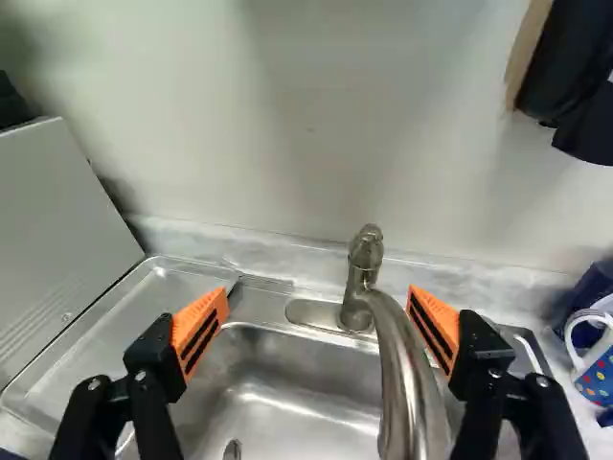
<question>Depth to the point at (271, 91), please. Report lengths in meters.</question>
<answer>The depth is 0.313 meters.</answer>
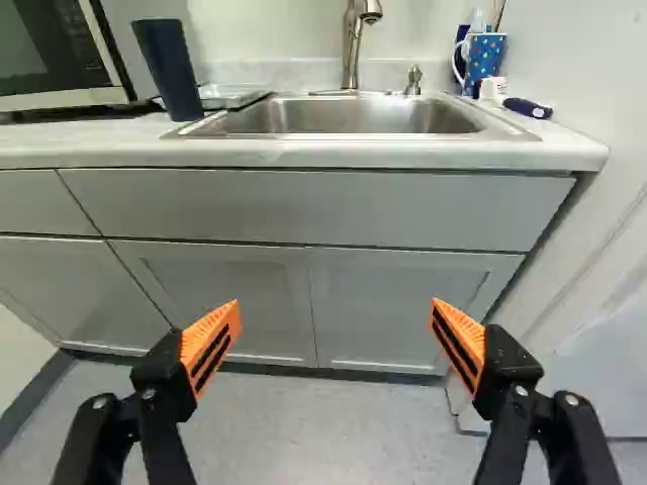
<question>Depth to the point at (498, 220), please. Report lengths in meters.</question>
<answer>The depth is 0.425 meters.</answer>
